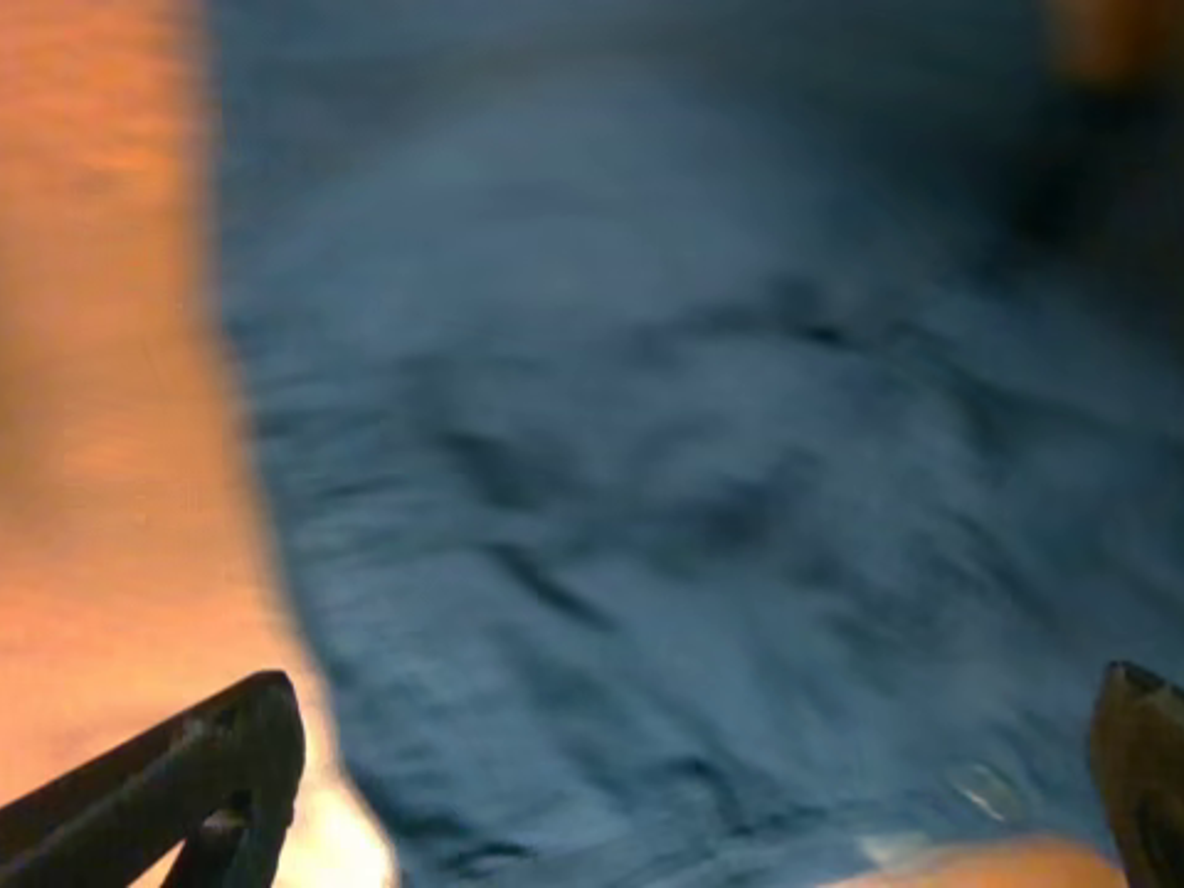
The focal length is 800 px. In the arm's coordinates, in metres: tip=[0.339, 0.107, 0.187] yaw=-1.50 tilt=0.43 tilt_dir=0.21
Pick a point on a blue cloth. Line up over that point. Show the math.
Blue cloth: at (748, 494)
Where the gripper would land: (724, 538)
Gap right in the image ≈ 0.009 m
Gap up in the image ≈ 0.016 m
Image right, in the arm's axes = (cos(yaw), sin(yaw)) = (cos(-1.50), sin(-1.50)) = (0.071, -0.997)
Image up, in the arm's axes = (-sin(yaw), cos(yaw)) = (0.997, 0.071)
Move = gap right × image right + gap up × image up = 0.009 × (0.071, -0.997) + 0.016 × (0.997, 0.071) = (0.017, -0.008) m
Target = tip + move = (0.339, 0.107) + (0.017, -0.008) = (0.356, 0.099) m
Distance to move = √(0.017² + (-0.008)²) = 0.019 m
Lined up to begin with (within 0.02 m)? 0.019 < 0.02, so yes
